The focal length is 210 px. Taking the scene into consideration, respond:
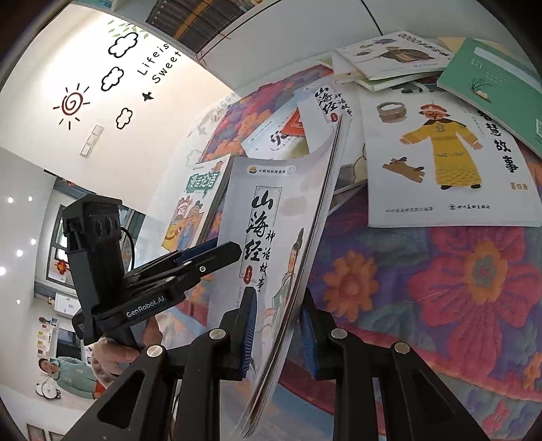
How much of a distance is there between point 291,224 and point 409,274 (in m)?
0.099

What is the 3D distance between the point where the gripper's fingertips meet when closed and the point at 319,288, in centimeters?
5.8

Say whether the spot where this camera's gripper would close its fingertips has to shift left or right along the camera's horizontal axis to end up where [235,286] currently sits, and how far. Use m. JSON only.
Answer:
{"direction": "left", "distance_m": 0.036}

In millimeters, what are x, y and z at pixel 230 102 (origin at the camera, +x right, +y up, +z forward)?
(-131, 418, 526)

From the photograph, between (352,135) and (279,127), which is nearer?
(352,135)

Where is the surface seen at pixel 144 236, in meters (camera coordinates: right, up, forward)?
(-0.416, 0.012, 0.586)

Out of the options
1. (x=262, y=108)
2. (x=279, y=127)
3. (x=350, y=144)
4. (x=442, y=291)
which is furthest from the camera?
(x=262, y=108)

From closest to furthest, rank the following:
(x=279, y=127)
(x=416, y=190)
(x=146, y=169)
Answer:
(x=416, y=190), (x=279, y=127), (x=146, y=169)

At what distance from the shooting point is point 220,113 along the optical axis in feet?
1.744

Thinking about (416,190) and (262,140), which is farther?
(262,140)

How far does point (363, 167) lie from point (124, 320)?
0.231 m

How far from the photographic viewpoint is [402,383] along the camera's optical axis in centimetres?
4.6

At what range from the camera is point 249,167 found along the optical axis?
203mm

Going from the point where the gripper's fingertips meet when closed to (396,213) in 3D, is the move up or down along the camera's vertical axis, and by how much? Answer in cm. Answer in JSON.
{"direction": "up", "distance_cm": 5.6}

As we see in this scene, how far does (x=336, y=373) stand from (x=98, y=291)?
0.172 m

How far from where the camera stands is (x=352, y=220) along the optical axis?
0.173 metres

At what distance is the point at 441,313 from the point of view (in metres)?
0.103

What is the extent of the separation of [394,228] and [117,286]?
23.9cm

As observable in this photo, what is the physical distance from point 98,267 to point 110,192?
1.495 metres

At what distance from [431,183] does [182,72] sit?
6.549 feet

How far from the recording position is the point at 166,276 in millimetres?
143

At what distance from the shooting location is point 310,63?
332 mm

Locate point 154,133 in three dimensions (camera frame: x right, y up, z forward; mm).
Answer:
(-904, 812, 1260)

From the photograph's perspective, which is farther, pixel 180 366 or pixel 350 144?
pixel 350 144

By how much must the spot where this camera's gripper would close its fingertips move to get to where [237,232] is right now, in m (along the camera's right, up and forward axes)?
(-0.034, 0.043, 0.066)

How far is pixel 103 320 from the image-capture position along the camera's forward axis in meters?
0.106

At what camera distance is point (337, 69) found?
209 mm
